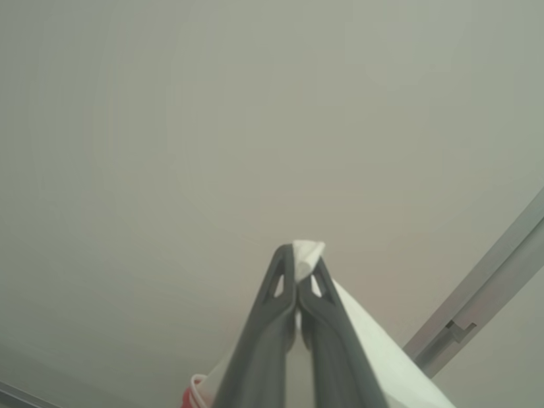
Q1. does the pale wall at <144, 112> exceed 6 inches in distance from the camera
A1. yep

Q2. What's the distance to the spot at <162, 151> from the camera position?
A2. 0.347 metres

